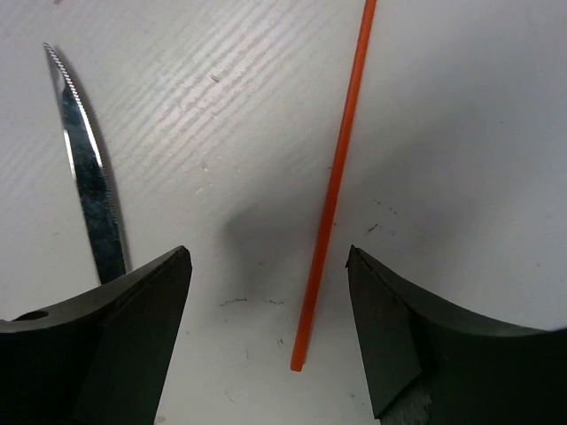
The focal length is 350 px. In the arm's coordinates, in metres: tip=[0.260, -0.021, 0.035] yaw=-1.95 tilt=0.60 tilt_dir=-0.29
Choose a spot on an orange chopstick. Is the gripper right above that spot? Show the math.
Orange chopstick: at (323, 235)
Where the gripper would land: (275, 234)
Offset right in the picture: about 0.025 m
Offset up in the picture: about 0.000 m
Picture right, in the arm's axes = (cos(yaw), sin(yaw)) = (cos(-1.95), sin(-1.95)) = (-0.370, -0.929)
Picture up, in the arm's axes = (-sin(yaw), cos(yaw)) = (0.929, -0.370)
Move = offset right * picture right + offset up * picture up = 0.025 * (-0.370, -0.929) + 0.000 * (0.929, -0.370) = (-0.009, -0.023) m
New position = tip + move = (0.260, -0.021) + (-0.009, -0.023) = (0.251, -0.044) m
Distance to move = sqrt((-0.009)^2 + (-0.023)^2) = 0.025 m
Lined up (within 0.02 m)? 0.025 >= 0.02, so no
